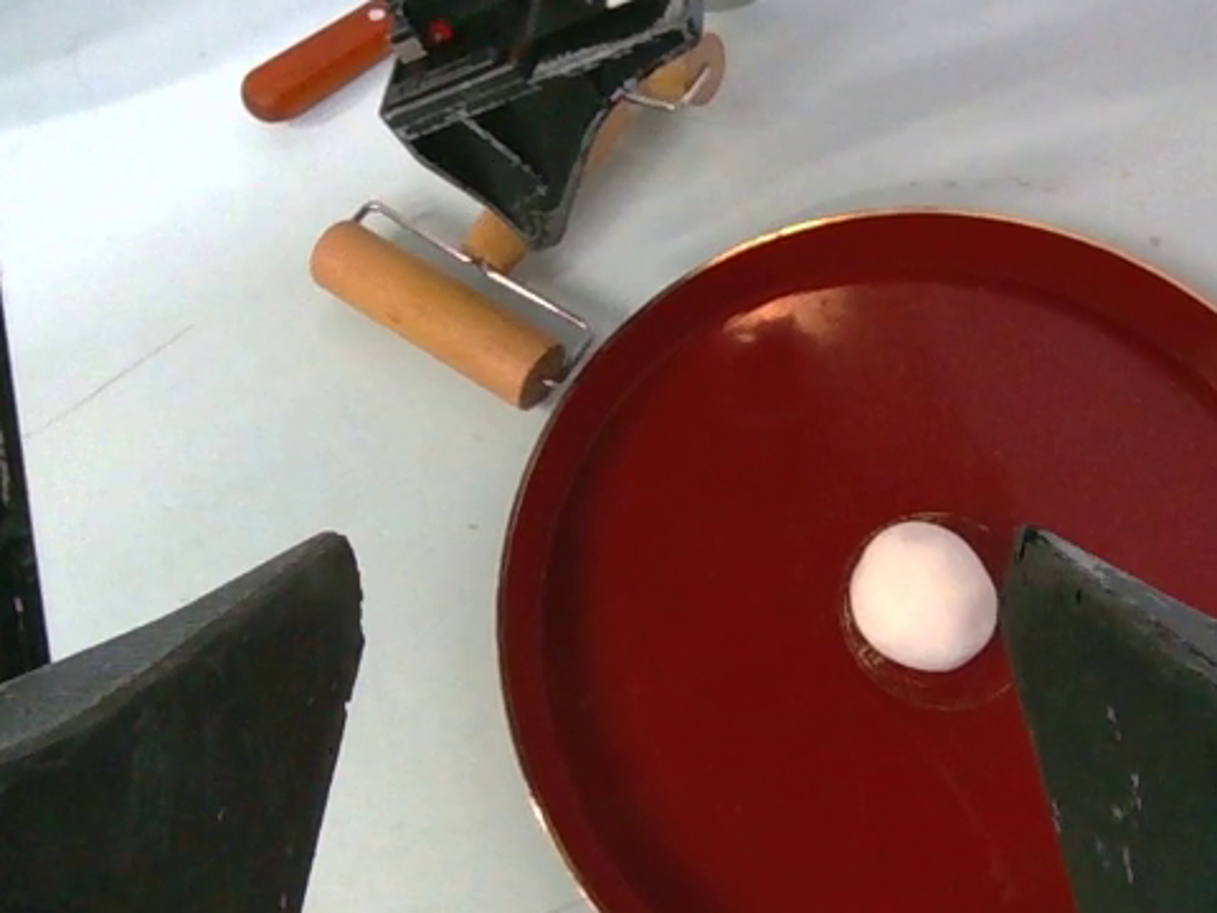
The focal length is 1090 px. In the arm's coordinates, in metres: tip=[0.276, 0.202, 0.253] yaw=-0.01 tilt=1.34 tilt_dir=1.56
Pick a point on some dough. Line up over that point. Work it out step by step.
Dough: pixel (924, 589)
Going straight down, the gripper lands at: (689, 791)
Gap right in the picture ≈ 0.076 m
Gap up in the picture ≈ 0.058 m
Picture right, in the arm's axes = (cos(yaw), sin(yaw)) = (cos(-0.01), sin(-0.01)) = (1.000, -0.010)
Picture up, in the arm's axes = (-sin(yaw), cos(yaw)) = (0.010, 1.000)
Move = gap right × picture right + gap up × picture up = 0.076 × (1.000, -0.010) + 0.058 × (0.010, 1.000) = (0.077, 0.057) m
Goal = tip + move = (0.276, 0.202) + (0.077, 0.057) = (0.353, 0.259) m
Distance to move = √(0.077² + 0.057²) = 0.096 m
Lined up before moving (within 0.02 m)? 0.096 ≥ 0.02, so no
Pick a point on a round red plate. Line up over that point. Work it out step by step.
Round red plate: pixel (908, 363)
Going straight down, the gripper lands at: (689, 791)
Gap right in the picture ≈ 0.085 m
Gap up in the picture ≈ 0.158 m
Picture right, in the arm's axes = (cos(yaw), sin(yaw)) = (cos(-0.01), sin(-0.01)) = (1.000, -0.010)
Picture up, in the arm's axes = (-sin(yaw), cos(yaw)) = (0.010, 1.000)
Move = gap right × picture right + gap up × picture up = 0.085 × (1.000, -0.010) + 0.158 × (0.010, 1.000) = (0.087, 0.157) m
Goal = tip + move = (0.276, 0.202) + (0.087, 0.157) = (0.363, 0.359) m
Distance to move = √(0.087² + 0.157²) = 0.179 m
Lined up before moving (within 0.02 m)? 0.179 ≥ 0.02, so no
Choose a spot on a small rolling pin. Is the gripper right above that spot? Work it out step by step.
Small rolling pin: pixel (409, 297)
Going straight down, the gripper lands at: (689, 791)
Gap right in the picture ≈ -0.107 m
Gap up in the picture ≈ 0.177 m
Picture right, in the arm's axes = (cos(yaw), sin(yaw)) = (cos(-0.01), sin(-0.01)) = (1.000, -0.010)
Picture up, in the arm's axes = (-sin(yaw), cos(yaw)) = (0.010, 1.000)
Move = gap right × picture right + gap up × picture up = -0.107 × (1.000, -0.010) + 0.177 × (0.010, 1.000) = (-0.105, 0.178) m
Goal = tip + move = (0.276, 0.202) + (-0.105, 0.178) = (0.171, 0.380) m
Distance to move = √((-0.105)² + 0.178²) = 0.207 m
Lined up (within 0.02 m)? 0.207 ≥ 0.02, so no
